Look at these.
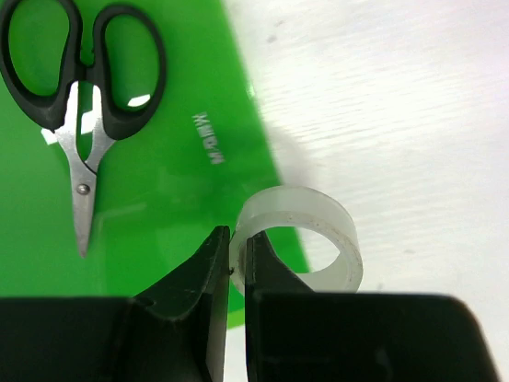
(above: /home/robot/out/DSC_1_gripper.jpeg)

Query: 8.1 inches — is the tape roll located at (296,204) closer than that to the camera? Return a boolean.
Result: true
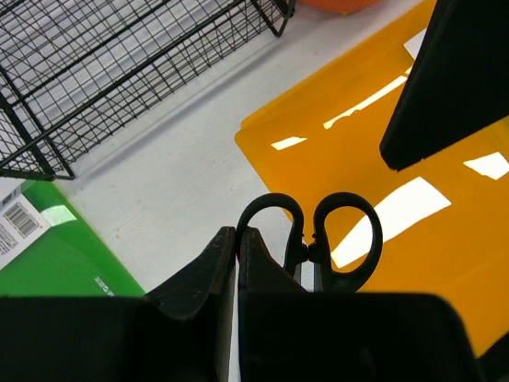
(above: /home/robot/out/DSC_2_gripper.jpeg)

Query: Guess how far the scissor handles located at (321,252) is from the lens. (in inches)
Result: 5.6
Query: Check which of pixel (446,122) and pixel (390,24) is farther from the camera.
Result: pixel (390,24)
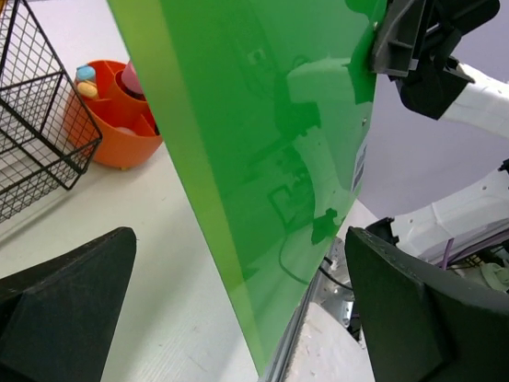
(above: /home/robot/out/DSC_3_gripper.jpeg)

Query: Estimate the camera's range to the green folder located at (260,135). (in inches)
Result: 5.6
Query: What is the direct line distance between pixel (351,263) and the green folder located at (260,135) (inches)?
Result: 2.4
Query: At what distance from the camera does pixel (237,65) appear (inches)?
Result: 4.5
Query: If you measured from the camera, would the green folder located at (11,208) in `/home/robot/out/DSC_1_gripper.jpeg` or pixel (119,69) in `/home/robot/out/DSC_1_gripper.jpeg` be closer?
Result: pixel (119,69) in `/home/robot/out/DSC_1_gripper.jpeg`
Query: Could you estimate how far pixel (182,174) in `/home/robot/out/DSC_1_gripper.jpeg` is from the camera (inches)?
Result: 6.6
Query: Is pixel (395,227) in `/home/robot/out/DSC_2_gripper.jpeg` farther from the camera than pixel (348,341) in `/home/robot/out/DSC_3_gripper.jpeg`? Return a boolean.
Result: false
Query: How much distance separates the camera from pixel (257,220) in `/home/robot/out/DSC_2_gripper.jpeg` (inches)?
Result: 13.6
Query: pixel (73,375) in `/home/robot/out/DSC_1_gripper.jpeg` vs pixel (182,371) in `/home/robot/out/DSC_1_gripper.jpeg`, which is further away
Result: pixel (182,371) in `/home/robot/out/DSC_1_gripper.jpeg`
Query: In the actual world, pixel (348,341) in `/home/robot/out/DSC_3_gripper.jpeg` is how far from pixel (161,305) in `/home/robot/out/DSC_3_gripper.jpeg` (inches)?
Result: 14.0
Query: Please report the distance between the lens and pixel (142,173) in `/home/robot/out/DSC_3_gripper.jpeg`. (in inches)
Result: 22.7
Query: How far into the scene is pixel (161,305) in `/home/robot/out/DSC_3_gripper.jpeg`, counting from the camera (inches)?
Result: 18.5
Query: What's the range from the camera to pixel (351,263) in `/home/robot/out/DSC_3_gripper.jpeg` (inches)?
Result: 5.5
